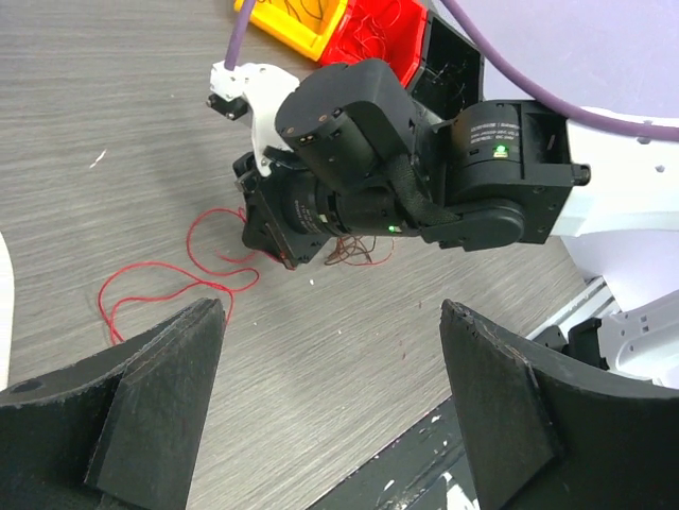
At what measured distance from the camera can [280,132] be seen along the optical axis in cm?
22.7

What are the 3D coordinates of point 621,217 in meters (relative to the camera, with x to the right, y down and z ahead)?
(0.158, -0.022, 0.232)

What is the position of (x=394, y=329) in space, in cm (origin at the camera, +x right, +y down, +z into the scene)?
(6.3, 8.5, 49.1)

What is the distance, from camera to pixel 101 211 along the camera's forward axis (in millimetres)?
372

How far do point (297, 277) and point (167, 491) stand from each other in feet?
1.16

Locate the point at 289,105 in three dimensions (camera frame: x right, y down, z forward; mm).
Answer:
(-29, -86, 235)

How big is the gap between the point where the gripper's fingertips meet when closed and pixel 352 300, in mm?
328

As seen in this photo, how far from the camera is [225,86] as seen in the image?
0.29 m

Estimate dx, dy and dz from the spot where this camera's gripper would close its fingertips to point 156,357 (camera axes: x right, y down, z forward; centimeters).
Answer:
(-3.8, 0.4, -5.7)

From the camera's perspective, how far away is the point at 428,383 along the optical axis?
489 mm

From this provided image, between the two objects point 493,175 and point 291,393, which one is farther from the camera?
point 291,393

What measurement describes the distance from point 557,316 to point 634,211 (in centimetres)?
48.9

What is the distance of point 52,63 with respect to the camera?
0.40 metres

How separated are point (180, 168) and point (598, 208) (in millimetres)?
370

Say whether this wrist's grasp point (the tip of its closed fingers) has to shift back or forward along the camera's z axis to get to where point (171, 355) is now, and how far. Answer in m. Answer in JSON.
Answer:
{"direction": "back", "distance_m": 0.049}

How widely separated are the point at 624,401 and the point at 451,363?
80 mm

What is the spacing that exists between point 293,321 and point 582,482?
1.230 ft

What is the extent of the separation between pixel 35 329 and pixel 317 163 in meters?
0.26

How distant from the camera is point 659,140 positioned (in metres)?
0.22

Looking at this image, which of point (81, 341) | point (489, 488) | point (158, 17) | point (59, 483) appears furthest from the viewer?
point (158, 17)

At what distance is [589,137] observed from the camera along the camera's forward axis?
0.23 meters

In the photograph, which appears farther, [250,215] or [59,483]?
[250,215]

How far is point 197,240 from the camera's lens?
408 millimetres

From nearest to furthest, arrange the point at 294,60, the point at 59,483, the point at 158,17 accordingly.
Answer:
the point at 59,483 < the point at 158,17 < the point at 294,60

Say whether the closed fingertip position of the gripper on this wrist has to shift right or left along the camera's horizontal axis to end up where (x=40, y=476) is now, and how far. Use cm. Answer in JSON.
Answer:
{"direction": "left", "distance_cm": 4.0}

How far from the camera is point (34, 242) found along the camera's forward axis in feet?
1.11
